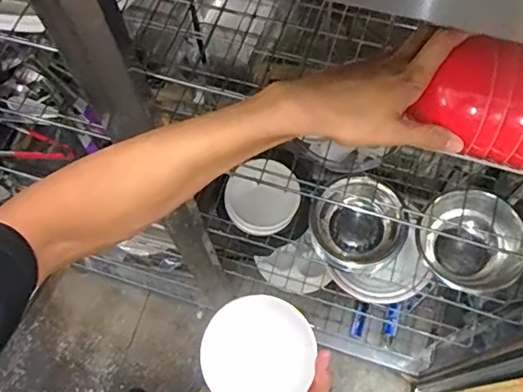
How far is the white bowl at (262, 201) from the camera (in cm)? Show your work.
Edges: (223, 197), (301, 197)
Real size ≈ 13.3 cm
Apparent size = 301 - 223 = 78 px
Focal length ≈ 510 px
Depth = focal length * real size / apparent size = 510 * 13.3 / 78 = 87.0 cm
